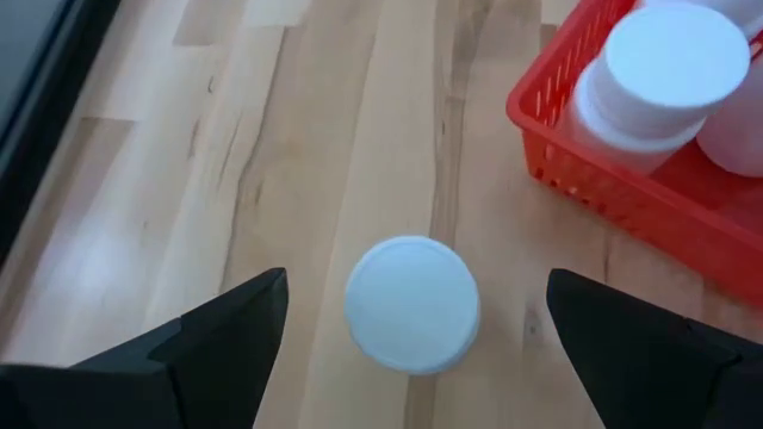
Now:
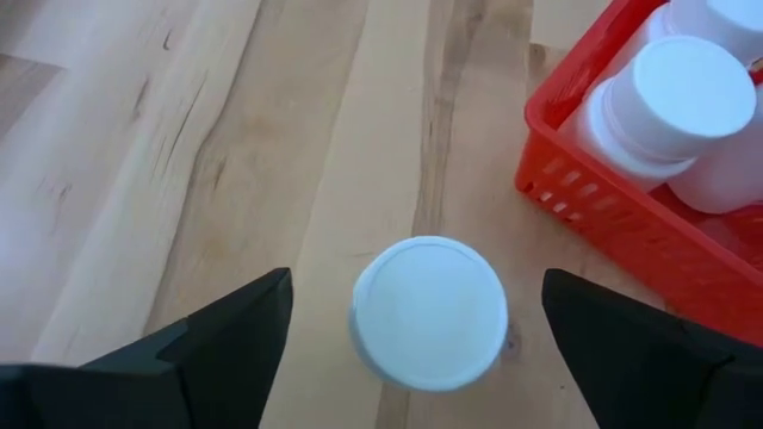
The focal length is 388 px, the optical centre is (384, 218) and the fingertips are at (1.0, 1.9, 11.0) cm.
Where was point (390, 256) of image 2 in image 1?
[372, 257]
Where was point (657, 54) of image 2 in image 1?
[633, 29]
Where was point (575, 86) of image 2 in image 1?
[565, 70]
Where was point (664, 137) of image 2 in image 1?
[647, 113]
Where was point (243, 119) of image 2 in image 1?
[275, 146]
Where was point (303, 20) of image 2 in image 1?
[321, 44]
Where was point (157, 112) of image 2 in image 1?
[207, 148]
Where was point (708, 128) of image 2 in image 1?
[695, 96]
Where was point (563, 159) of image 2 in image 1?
[553, 146]
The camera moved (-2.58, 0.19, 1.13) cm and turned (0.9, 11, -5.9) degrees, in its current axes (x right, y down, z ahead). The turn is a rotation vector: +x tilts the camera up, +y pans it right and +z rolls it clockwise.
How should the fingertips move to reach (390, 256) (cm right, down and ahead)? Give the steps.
In image 1: (372, 257)
Lens distortion: small
With the camera's turn undone = (372, 257) rotated by (-0.9, -11, 5.9) degrees = (292, 259)
Shift in x = 292 − 390 = -98 px
Pixels from centre = 292 − 384 = -92 px
Depth = (focal length × move right − pixels from centre × move ahead) ÷ shift = (388 × (-2.58) − (-92) × 1.13) ÷ (-98) = (-1001.04 − (-103.96)) ÷ (-98) = -897.08 ÷ (-98) = 9.2 cm
Right of the camera = (x − centre x) × depth ÷ focal length = (390 − 384) × 9.2 ÷ 388 = 0.1 cm
Down from the camera = (y − centre y) × depth ÷ focal length = (256 − 218) × 9.2 ÷ 388 = 0.9 cm
From the fingertips = (right, down, depth) − fingertips = (0.1, 0.9, 9.2) − (1.0, 1.9, 11.0) = (-0.9, -1.0, -1.8) cm
Between the fingers? maybe
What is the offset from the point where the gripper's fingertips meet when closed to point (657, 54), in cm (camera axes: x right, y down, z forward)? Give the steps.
In image 1: (633, 29)
Lens distortion: small
With the camera's turn undone = (633, 29) rotated by (-0.9, -11, 5.9) degrees = (552, 75)
Shift in x = 552 − 657 = -105 px
Pixels from centre = 552 − 384 = 168 px
Depth = (focal length × move right − pixels from centre × move ahead) ÷ shift = (388 × (-2.58) − 168 × 1.13) ÷ (-105) = (-1001.04 − 189.84) ÷ (-105) = -1190.88 ÷ (-105) = 11.3 cm
Right of the camera ≈ 8.1 cm
Down from the camera ≈ -4.9 cm
From the fingertips = (right, down, depth) − fingertips = (8.1, -4.9, 11.3) − (1.0, 1.9, 11.0) = (7.1, -6.8, 0.3) cm
Between the fingers? no
